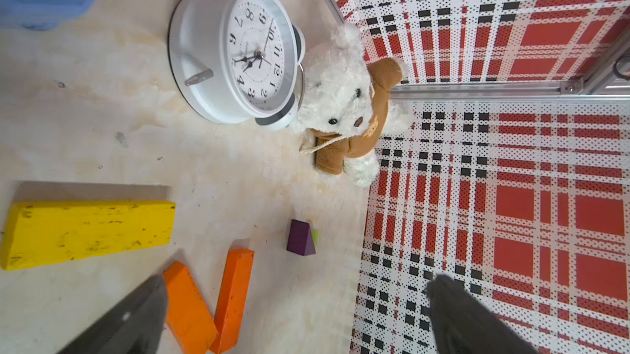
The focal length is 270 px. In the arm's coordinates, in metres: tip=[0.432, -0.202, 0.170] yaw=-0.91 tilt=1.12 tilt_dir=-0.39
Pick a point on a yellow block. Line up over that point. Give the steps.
Yellow block: at (54, 233)
Where the gripper would land: (96, 227)
Gap right in the image ≈ -0.020 m
Gap up in the image ≈ 0.002 m
Image right, in the arm's axes = (cos(yaw), sin(yaw)) = (cos(-0.91), sin(-0.91)) = (0.614, -0.790)
Image up, in the arm's axes = (-sin(yaw), cos(yaw)) = (0.790, 0.614)
Move = gap right · image right + gap up · image up = -0.020 · (0.614, -0.790) + 0.002 · (0.790, 0.614) = (-0.011, 0.017) m
New position = tip + move = (0.432, -0.202) + (-0.011, 0.017) = (0.421, -0.185) m
Length of the move = √((-0.011)² + 0.017²) = 0.02025 m
Lined up to begin with (within 0.02 m)? 0.02025 ≥ 0.02, so no
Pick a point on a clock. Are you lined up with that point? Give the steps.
Clock: at (225, 43)
Where the gripper would land: (96, 227)
Gap right in the image ≈ 0.059 m
Gap up in the image ≈ 0.113 m
Image right, in the arm's axes = (cos(yaw), sin(yaw)) = (cos(-0.91), sin(-0.91)) = (0.614, -0.790)
Image up, in the arm's axes = (-sin(yaw), cos(yaw)) = (0.790, 0.614)
Move = gap right · image right + gap up · image up = 0.059 · (0.614, -0.790) + 0.113 · (0.790, 0.614) = (0.125, 0.023) m
New position = tip + move = (0.432, -0.202) + (0.125, 0.023) = (0.557, -0.179) m
Length of the move = √(0.125² + 0.023²) = 0.127 m
Lined up (within 0.02 m)? 0.127 ≥ 0.02, so no
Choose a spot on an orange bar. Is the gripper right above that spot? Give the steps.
Orange bar: at (230, 311)
Where the gripper would land: (96, 227)
Gap right in the image ≈ 0.122 m
Gap up in the image ≈ -0.115 m
Image right, in the arm's axes = (cos(yaw), sin(yaw)) = (cos(-0.91), sin(-0.91)) = (0.614, -0.790)
Image up, in the arm's axes = (-sin(yaw), cos(yaw)) = (0.790, 0.614)
Move = gap right · image right + gap up · image up = 0.122 · (0.614, -0.790) + (-0.115) · (0.790, 0.614) = (-0.016, -0.167) m
New position = tip + move = (0.432, -0.202) + (-0.016, -0.167) = (0.416, -0.369) m
Length of the move = √((-0.016)² + (-0.167)²) = 0.168 m
Lined up (within 0.02 m)? 0.168 ≥ 0.02, so no
